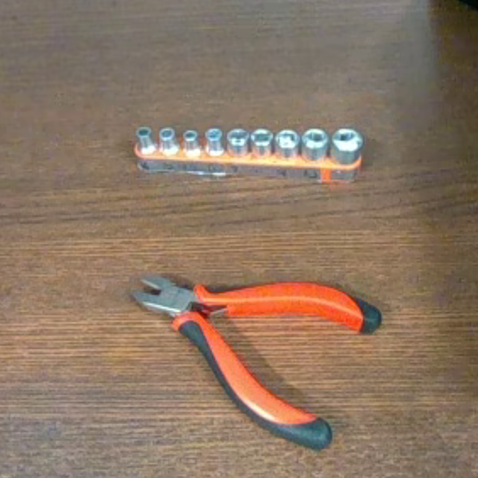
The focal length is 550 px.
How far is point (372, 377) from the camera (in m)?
0.23
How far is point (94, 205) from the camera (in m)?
0.29
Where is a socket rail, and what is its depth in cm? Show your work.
Pixel: (234, 153)
Edge pixels: (136, 153), (360, 156)
Apparent size = sqrt((360 - 136)^2 + (156 - 153)^2) = 224 px
Real size: about 11.8 cm
Depth = focal length * real size / apparent size = 550 * 11.8 / 224 = 29.0 cm
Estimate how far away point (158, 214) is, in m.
0.29
